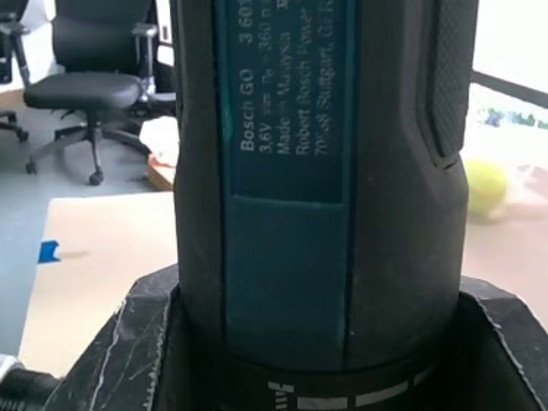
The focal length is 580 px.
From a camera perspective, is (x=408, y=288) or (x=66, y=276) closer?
(x=408, y=288)

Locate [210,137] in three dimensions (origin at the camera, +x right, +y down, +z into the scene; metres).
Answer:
(-0.007, -0.008, 0.066)

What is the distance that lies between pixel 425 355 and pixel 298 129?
0.035 meters

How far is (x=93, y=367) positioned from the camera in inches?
2.58

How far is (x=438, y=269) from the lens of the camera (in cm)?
7.0

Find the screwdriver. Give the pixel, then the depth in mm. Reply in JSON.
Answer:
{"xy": [327, 163], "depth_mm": 63}

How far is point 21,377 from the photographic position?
281 millimetres

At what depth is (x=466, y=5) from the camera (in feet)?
0.204

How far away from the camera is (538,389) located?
61mm

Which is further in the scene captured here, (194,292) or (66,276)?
(66,276)

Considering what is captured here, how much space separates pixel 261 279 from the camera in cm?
6.8

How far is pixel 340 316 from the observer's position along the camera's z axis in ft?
0.220

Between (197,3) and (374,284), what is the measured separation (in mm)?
37

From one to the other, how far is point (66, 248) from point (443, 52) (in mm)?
520

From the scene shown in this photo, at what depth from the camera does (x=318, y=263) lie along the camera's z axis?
2.59 inches

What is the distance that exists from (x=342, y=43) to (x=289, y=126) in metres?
0.010

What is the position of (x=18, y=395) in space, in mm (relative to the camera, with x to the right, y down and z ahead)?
(-122, 90, 270)
